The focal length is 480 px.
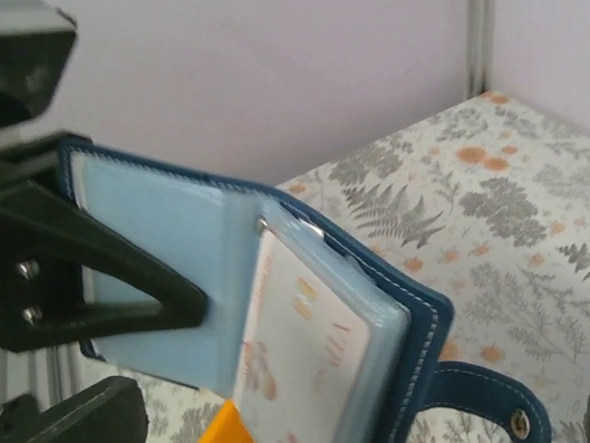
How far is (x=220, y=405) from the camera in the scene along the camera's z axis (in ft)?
1.522

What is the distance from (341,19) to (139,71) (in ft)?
0.885

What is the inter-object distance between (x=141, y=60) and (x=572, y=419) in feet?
1.909

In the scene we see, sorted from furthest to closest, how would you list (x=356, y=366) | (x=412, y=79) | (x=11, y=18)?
(x=412, y=79) → (x=11, y=18) → (x=356, y=366)

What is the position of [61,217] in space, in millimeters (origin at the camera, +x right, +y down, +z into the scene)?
(-81, -1, 181)

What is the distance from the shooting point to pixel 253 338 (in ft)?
0.572

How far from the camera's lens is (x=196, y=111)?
0.644 metres

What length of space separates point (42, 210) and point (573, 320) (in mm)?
451

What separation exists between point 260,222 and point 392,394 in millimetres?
69

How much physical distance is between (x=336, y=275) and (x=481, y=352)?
0.362m

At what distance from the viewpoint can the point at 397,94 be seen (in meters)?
0.752

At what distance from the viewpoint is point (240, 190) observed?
0.533ft

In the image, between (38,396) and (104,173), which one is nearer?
(104,173)

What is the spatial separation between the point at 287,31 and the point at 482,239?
363mm

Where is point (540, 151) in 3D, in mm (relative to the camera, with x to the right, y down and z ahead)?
(342, -98, 629)

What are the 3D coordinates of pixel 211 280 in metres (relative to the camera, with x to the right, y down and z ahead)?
(-0.029, 0.021, 0.178)

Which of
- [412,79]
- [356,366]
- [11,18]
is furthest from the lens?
[412,79]

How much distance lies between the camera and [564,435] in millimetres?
361

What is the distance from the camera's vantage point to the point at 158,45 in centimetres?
58.4

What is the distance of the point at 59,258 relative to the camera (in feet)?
0.632

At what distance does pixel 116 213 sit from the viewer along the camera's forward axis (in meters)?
0.182

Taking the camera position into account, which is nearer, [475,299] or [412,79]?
[475,299]

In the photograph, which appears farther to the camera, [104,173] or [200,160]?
[200,160]
